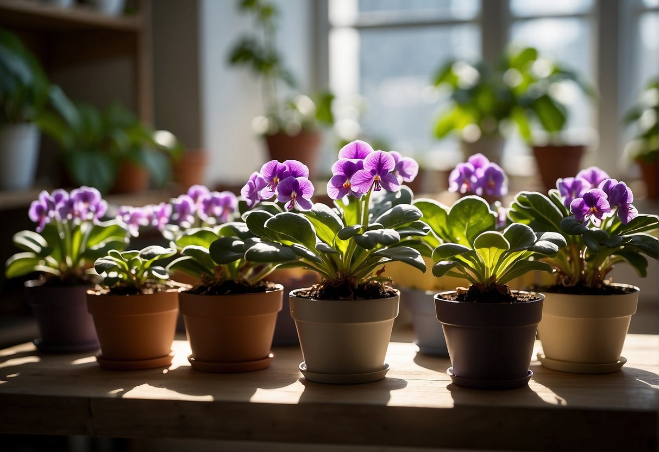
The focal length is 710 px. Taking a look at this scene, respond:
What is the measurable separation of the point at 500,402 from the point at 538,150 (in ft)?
7.05

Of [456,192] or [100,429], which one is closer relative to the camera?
[100,429]

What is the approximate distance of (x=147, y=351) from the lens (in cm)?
114

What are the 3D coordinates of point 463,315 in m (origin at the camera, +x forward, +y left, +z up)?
(0.98, -0.18, -0.12)

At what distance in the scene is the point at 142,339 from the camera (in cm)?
113

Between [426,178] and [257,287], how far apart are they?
1.97 meters

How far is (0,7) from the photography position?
2053 millimetres

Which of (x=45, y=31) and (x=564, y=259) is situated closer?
(x=564, y=259)

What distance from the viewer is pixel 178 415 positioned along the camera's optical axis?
3.11 feet

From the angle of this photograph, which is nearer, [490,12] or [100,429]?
[100,429]

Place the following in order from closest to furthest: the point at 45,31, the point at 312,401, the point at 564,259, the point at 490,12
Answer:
the point at 312,401
the point at 564,259
the point at 45,31
the point at 490,12

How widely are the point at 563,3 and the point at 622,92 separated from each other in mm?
501

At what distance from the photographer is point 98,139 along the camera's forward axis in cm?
244

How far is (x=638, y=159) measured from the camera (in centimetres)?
289

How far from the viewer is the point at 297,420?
0.92 m

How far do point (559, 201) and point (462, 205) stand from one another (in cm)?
17

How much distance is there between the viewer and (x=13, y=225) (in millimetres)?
2516

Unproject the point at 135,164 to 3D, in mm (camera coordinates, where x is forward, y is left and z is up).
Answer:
(2498, 687, 218)

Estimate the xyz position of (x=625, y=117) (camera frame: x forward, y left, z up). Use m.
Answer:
(3.03, -1.27, 0.46)

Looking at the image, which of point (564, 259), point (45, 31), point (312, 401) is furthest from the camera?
point (45, 31)

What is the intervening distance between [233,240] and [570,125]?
8.83 feet

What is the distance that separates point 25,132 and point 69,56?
0.79 meters

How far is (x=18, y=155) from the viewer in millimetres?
2115
